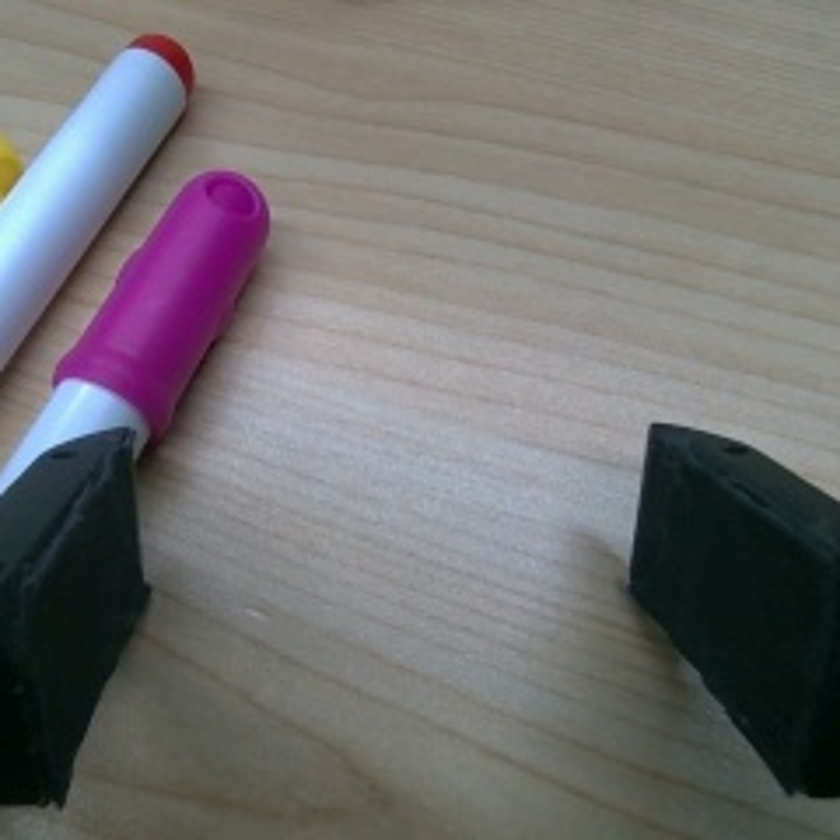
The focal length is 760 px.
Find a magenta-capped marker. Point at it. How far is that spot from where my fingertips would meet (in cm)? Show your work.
Where the fingertips would meet: pixel (381, 464), depth ≈ 11.2 cm
Magenta-capped marker: pixel (124, 376), depth ≈ 10.7 cm
Forward = object depth − fingertip depth = 10.7 − 11.2 = -0.5 cm
Right of the fingertips ≈ -3.6 cm
Down from the fingertips ≈ -1.3 cm
Distance = √(forward² + right² + down²) = √((-0.5)² + (-3.6)² + (-1.3)²) = 3.9 cm
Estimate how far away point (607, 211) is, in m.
0.141
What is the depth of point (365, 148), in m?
0.150
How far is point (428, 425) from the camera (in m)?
0.118
